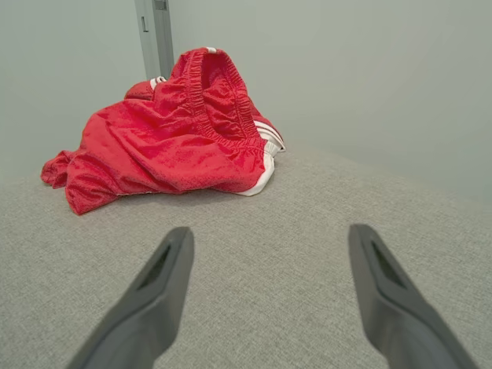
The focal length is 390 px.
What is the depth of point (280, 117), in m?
0.912
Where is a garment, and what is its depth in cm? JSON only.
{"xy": [184, 138], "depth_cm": 39.4}
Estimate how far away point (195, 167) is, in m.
0.372
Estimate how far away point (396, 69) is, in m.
0.687
